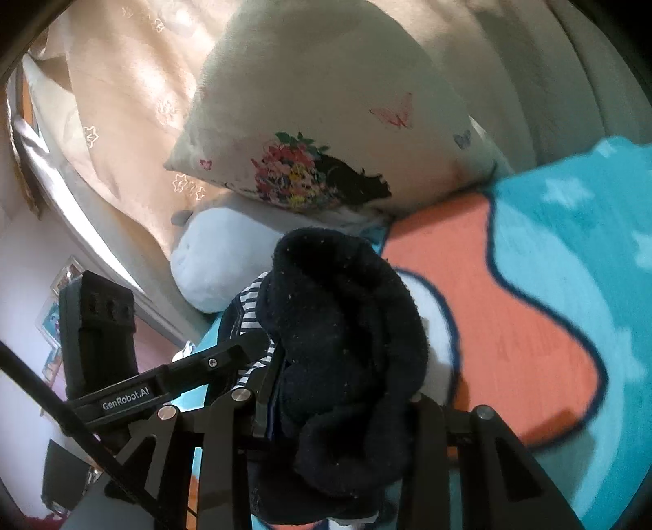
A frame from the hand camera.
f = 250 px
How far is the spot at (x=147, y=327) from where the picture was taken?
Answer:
Maybe 144.7 cm.
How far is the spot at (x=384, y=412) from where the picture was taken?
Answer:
Maybe 6.8 cm.
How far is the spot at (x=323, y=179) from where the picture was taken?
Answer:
Maybe 25.1 cm.
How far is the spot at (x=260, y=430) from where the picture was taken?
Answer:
Maybe 6.5 cm.
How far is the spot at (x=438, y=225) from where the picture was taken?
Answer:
Maybe 24.1 cm.
